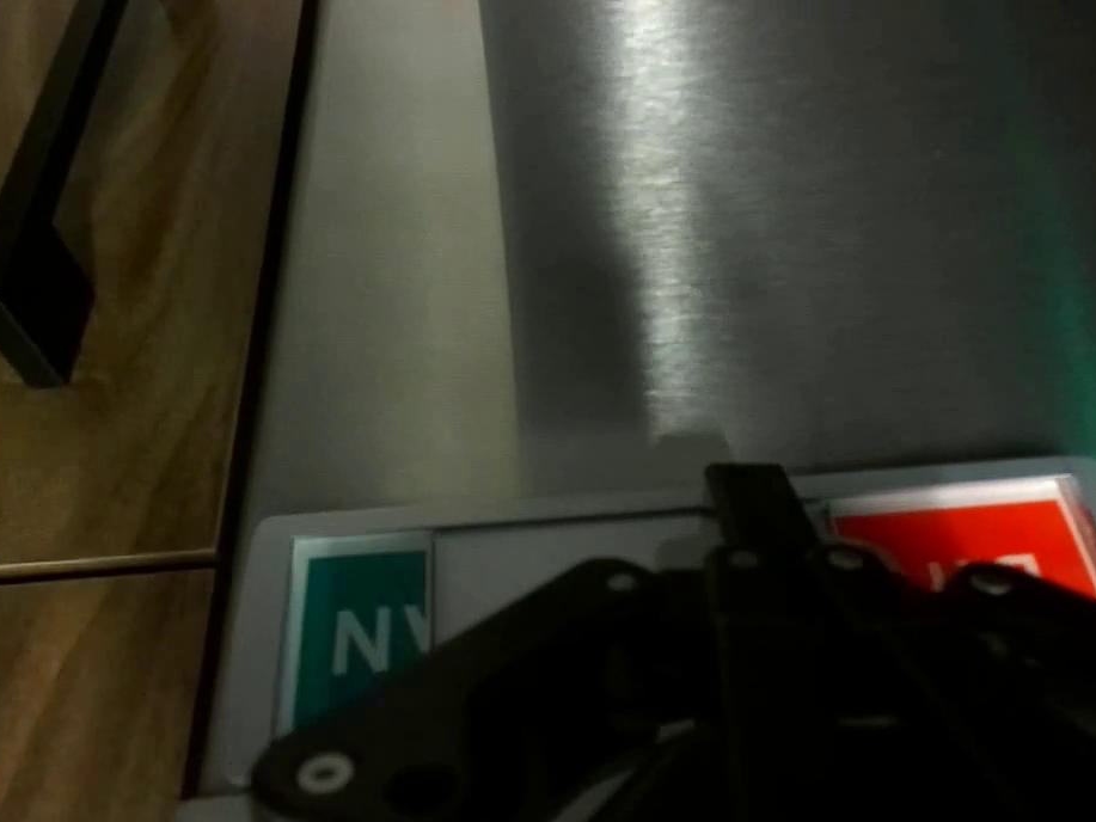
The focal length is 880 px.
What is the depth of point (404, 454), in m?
0.192
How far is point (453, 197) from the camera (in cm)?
24.1
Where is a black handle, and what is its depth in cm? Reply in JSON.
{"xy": [26, 294], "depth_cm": 21.5}
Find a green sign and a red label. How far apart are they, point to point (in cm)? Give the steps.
Green sign: at (361, 629), depth ≈ 16.6 cm
Red label: at (1014, 533), depth ≈ 18.0 cm
Difference across the image ≈ 13.2 cm
Depth difference = 18.0 - 16.6 = 1.4 cm
Straight-line distance = sqrt(difference across the image^2 + depth difference^2) = sqrt(13.2^2 + 1.4^2) = 13.3 cm
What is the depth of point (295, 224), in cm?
23.4
